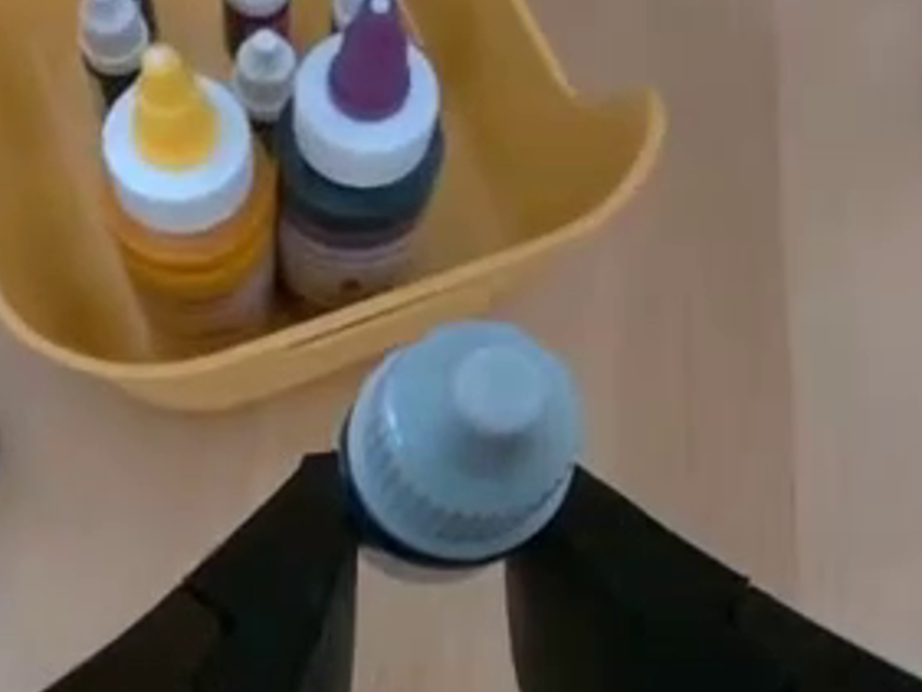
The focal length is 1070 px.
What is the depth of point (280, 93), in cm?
26.8
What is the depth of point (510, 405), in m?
0.074
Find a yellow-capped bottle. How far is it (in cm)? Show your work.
Location: (188, 208)
Endpoints: (110, 201), (274, 186)
Apparent size = sqrt((274 - 110)^2 + (201 - 186)^2) = 165 px
True size: about 3.2 cm
Distance = focal length * true size / apparent size = 1070 * 3.2 / 165 = 20.8 cm
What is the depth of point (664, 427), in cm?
28.1
